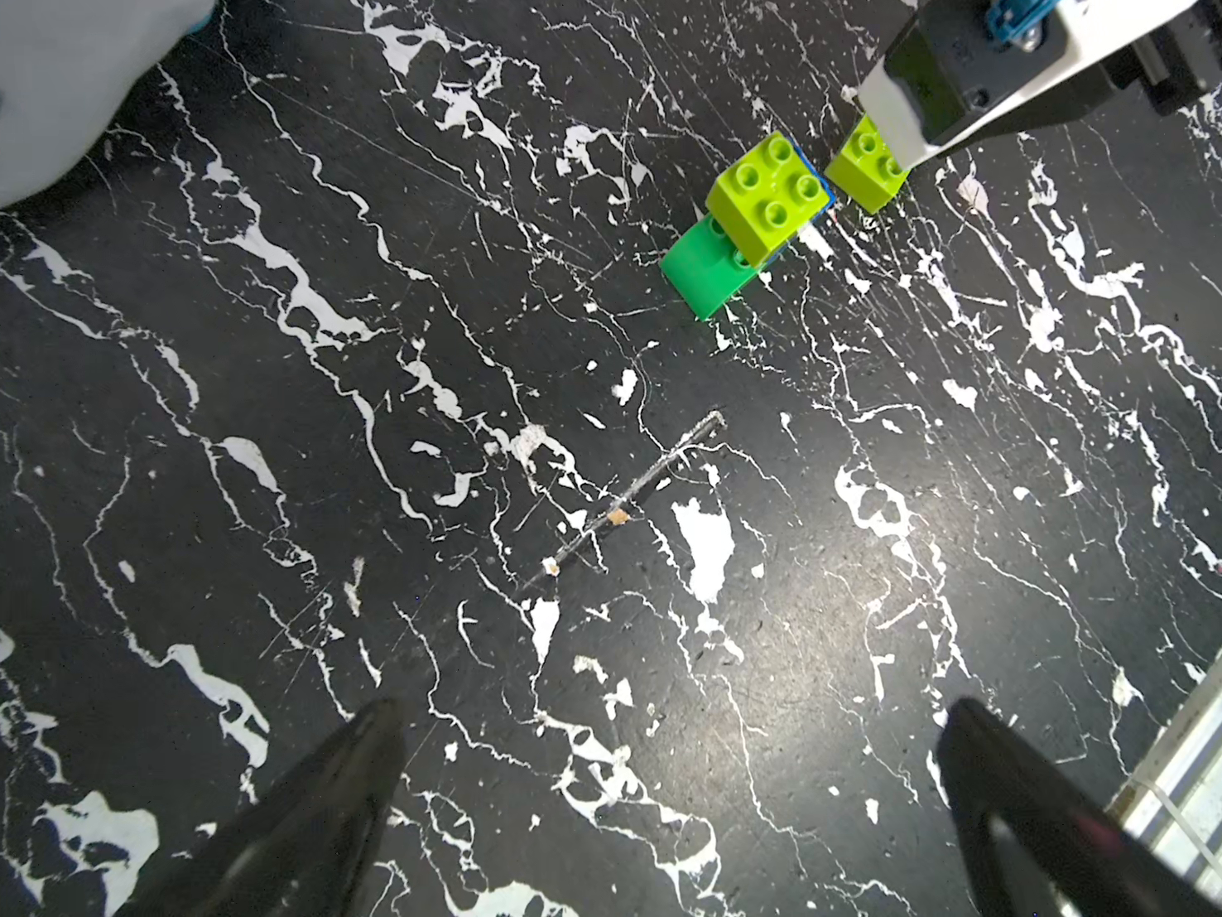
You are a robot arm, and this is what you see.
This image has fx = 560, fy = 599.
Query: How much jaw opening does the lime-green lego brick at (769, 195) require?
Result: around 3.6 centimeters
